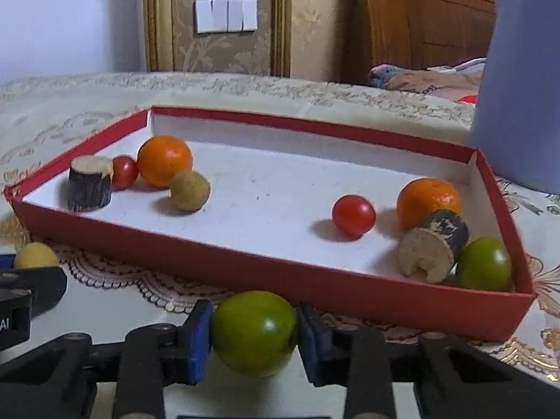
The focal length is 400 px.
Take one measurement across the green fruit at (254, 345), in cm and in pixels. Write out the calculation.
Actual span ~ 3.0 cm
Opposite edges: (254, 290), (254, 377)
Span in the image = 377 - 290 = 87 px
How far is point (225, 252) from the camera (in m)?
0.19
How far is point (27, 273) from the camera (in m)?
0.16
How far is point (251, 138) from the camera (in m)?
0.37
